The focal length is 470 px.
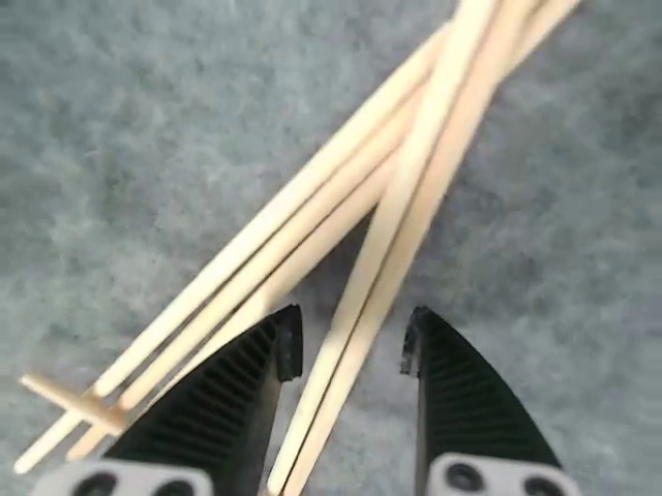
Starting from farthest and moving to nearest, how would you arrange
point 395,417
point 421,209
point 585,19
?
1. point 395,417
2. point 421,209
3. point 585,19

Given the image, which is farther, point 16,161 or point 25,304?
point 25,304

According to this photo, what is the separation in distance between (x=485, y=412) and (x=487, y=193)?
4.8 cm

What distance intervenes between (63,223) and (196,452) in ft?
0.222

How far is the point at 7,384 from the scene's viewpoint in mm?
149

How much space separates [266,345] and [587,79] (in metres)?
0.091

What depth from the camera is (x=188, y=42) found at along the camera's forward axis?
3.65 inches

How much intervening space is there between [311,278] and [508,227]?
0.167ft

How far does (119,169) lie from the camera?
107 mm

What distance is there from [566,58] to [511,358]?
0.080 m

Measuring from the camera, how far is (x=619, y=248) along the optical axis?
11.4cm

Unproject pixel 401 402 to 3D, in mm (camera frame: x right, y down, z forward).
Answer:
(19, 48, 145)

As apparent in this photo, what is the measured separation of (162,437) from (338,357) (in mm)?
59

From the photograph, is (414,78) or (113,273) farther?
(113,273)

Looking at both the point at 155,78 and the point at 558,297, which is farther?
the point at 558,297

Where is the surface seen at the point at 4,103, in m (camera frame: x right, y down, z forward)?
(-0.072, -0.031, 0.100)

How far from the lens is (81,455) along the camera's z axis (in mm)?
161

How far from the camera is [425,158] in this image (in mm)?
102

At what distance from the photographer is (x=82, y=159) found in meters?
0.106

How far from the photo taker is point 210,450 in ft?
0.274

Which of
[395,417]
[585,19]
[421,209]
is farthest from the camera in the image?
[395,417]

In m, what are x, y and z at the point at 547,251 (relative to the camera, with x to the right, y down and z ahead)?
(0.051, 0.001, 0.115)

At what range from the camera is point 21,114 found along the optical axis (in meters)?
0.101
